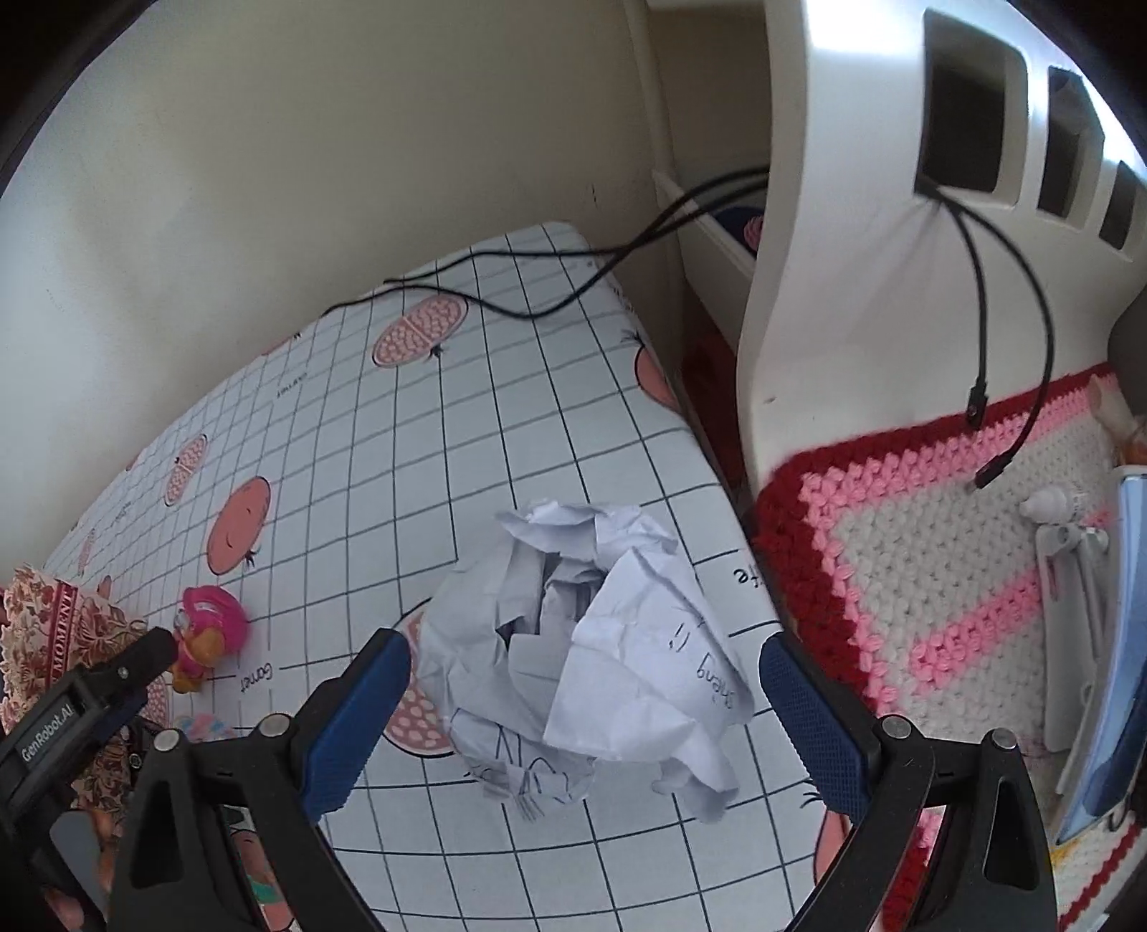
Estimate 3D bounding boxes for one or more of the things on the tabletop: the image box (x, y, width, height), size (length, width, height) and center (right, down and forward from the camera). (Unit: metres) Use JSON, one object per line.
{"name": "crumpled white paper", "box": [417, 501, 335, 320], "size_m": [0.081, 0.077, 0.065], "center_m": [0.006, 0.055, 0.111]}

